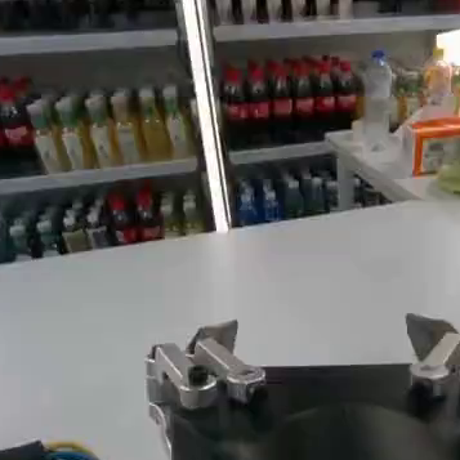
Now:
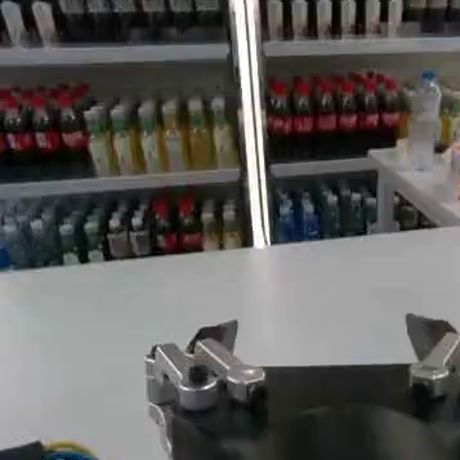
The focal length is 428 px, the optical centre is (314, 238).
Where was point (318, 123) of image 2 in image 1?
[275, 108]
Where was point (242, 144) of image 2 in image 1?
[198, 133]
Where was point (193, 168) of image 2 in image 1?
[149, 159]
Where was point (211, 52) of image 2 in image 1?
[160, 38]
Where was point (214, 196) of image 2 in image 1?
[172, 188]
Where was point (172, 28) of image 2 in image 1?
[117, 14]
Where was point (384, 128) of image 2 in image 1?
[340, 110]
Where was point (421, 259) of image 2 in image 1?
[374, 234]
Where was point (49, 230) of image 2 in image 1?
out of view
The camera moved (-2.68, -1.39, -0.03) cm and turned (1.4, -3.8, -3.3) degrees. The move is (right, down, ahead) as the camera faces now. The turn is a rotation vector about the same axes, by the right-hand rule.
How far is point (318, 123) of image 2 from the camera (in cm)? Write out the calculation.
Match in image 1: (275, 108)
Lens distortion: small
With the camera's turn undone = (275, 108) rotated by (-1.4, 3.8, 3.3) degrees = (311, 119)
Disparity in x = 311 - 318 = -7 px, too small to triangulate
Depth ≈ 134.1 cm
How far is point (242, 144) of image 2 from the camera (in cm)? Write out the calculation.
Match in image 1: (198, 133)
Lens distortion: small
With the camera's turn undone = (198, 133) rotated by (-1.4, 3.8, 3.3) degrees = (234, 140)
Disparity in x = 234 - 242 = -8 px, too small to triangulate
Depth ≈ 121.4 cm
